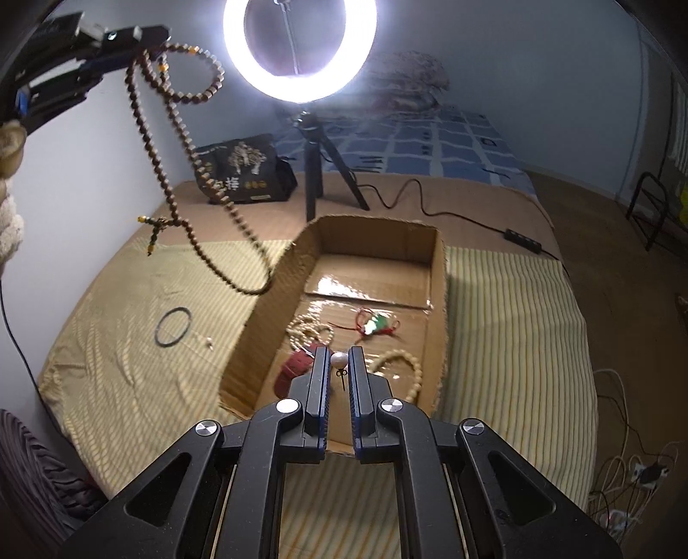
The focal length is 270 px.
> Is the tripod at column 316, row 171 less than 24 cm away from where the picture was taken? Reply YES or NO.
NO
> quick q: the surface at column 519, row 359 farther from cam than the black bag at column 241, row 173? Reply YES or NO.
NO
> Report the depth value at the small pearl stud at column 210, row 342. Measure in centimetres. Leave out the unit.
30
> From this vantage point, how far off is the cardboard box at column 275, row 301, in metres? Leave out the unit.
0.28
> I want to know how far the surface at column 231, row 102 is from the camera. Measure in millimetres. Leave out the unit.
775
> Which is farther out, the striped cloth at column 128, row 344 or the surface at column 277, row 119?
surface at column 277, row 119
